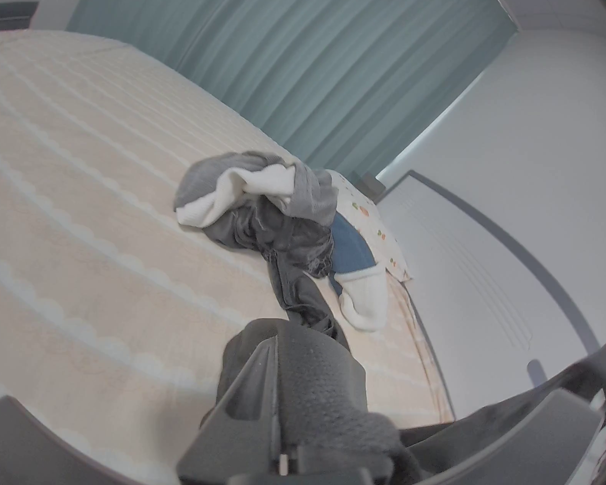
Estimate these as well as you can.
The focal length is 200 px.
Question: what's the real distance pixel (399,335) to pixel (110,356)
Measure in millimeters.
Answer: approximately 593 mm

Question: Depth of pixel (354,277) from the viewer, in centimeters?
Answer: approximately 35.1 cm

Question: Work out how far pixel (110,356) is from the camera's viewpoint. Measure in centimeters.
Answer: approximately 9.1 cm

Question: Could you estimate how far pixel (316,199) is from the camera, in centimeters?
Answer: approximately 30.1 cm

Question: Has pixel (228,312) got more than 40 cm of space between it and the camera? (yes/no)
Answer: no

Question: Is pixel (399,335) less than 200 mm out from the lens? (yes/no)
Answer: no

